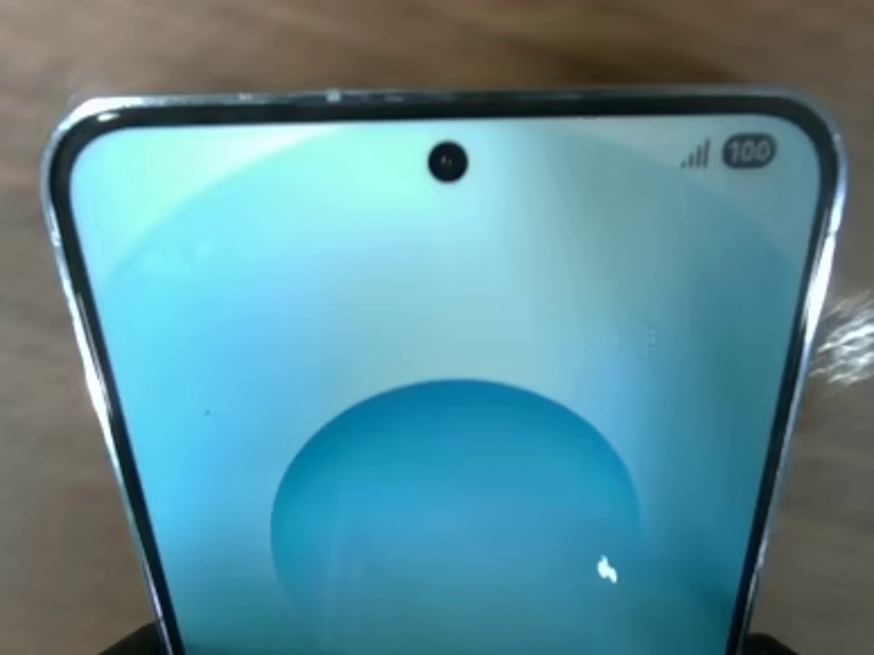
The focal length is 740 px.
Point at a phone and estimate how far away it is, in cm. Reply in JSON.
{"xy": [448, 303], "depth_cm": 6.5}
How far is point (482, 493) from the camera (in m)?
0.07
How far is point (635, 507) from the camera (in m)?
0.07
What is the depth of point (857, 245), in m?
0.08
